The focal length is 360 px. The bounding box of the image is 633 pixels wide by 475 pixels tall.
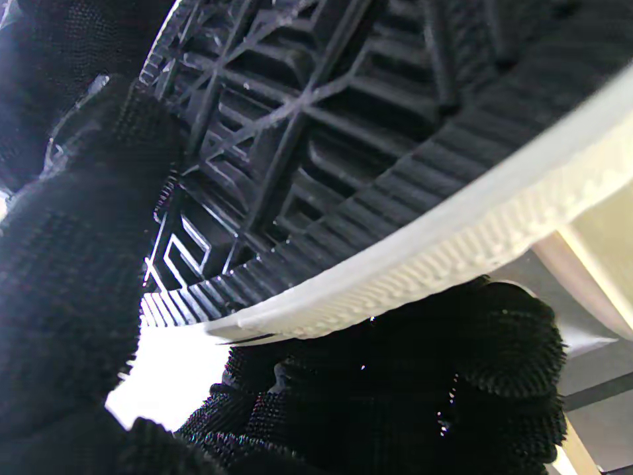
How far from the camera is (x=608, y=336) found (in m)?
0.45

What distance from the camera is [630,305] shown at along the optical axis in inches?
15.73

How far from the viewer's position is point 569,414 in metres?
0.44

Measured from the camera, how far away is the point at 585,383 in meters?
0.44

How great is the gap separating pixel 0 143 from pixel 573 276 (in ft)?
1.86

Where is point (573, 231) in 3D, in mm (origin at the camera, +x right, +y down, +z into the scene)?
(288, -6, 441)

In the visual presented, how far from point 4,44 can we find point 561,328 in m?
0.57

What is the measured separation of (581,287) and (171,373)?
573 mm

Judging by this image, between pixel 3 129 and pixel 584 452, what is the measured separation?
1.903 feet

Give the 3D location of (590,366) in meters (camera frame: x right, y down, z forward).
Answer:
(0.316, 0.150, 0.448)

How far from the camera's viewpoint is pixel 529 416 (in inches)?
3.79

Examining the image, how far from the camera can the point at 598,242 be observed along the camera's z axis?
15.89 inches

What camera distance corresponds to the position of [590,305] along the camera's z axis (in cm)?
46.7

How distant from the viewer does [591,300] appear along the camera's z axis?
467 mm

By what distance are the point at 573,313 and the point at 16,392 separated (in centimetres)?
55.6

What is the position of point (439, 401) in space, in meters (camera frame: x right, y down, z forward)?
(0.034, 0.045, 0.102)

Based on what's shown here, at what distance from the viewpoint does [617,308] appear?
0.42 m
